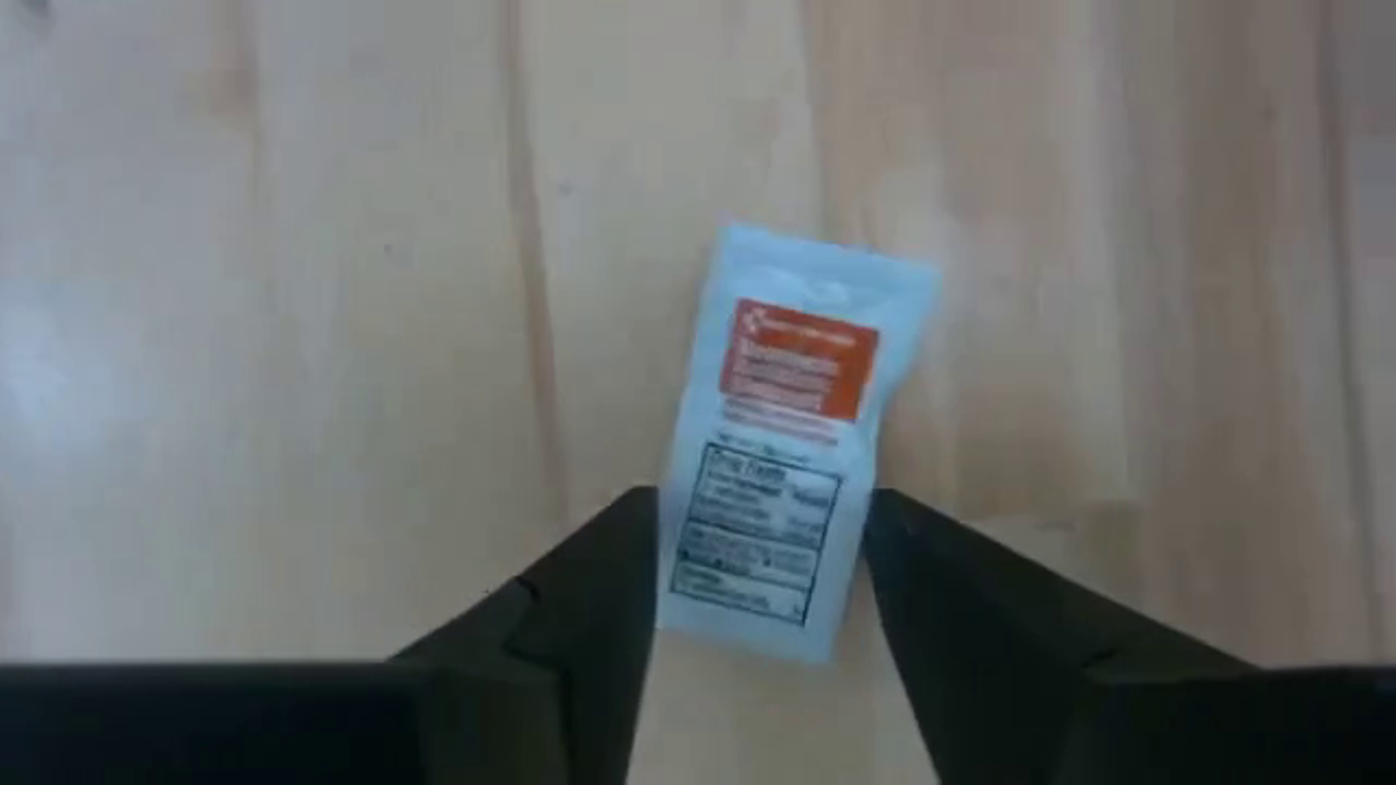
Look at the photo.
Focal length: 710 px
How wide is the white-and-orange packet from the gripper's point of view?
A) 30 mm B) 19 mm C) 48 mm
A) 30 mm
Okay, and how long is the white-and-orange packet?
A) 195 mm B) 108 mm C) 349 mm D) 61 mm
D) 61 mm
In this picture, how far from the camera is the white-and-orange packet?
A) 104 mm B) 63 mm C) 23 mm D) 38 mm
A) 104 mm
